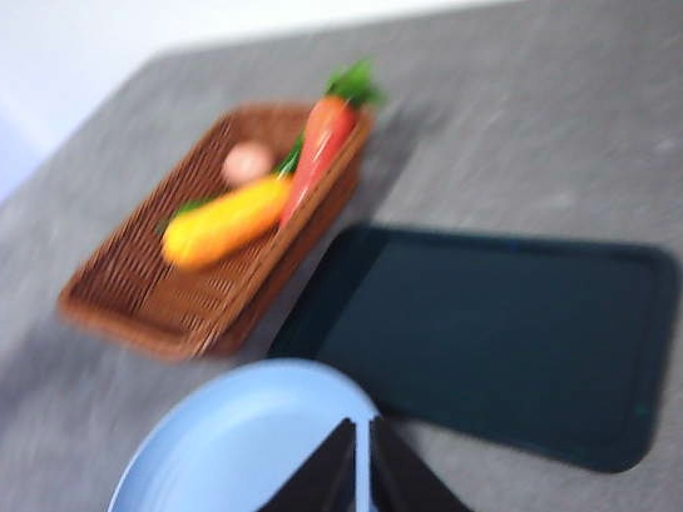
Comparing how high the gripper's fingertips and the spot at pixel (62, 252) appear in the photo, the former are lower.
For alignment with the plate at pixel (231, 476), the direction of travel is left.
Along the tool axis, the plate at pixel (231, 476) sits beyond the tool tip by 0.213 m.
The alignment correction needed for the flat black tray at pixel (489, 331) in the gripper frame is 0.087 m to the right and 0.085 m down.
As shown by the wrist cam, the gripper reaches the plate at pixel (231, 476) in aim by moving down.
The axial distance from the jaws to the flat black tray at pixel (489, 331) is 0.241 m.
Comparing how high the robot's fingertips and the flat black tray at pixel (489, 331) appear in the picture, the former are lower.
